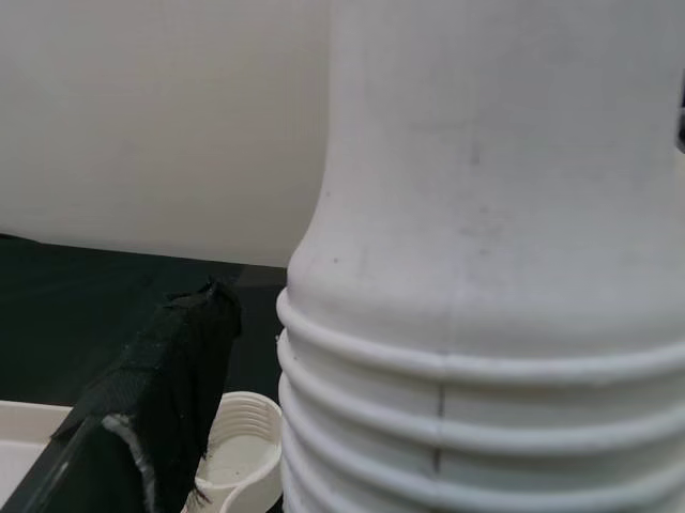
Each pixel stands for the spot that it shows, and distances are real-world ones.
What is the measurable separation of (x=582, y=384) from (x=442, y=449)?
0.017 m

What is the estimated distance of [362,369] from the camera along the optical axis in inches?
2.10

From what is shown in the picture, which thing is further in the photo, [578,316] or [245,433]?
[245,433]

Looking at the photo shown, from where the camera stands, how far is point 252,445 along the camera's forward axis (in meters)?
0.225

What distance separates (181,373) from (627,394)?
2.43 inches

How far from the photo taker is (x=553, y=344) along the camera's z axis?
0.048 metres

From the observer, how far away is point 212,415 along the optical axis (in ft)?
0.273

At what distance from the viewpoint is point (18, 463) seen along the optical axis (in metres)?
0.235

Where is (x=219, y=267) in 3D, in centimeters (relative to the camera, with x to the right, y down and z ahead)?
(-11.4, 1.0, 41.5)

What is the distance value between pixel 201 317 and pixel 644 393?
69 mm

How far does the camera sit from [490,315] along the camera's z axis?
0.158 ft

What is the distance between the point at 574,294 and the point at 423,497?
3.0 centimetres

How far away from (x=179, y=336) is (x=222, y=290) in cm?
2.2

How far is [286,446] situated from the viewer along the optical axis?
65mm

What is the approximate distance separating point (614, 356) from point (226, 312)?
72 millimetres

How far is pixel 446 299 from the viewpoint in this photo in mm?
49

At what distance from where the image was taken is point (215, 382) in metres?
0.086

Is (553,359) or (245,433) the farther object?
(245,433)

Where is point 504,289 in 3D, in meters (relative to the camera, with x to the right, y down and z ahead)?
(0.019, 0.004, 0.049)

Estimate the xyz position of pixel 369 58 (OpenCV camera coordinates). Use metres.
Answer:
(0.004, -0.029, 0.062)
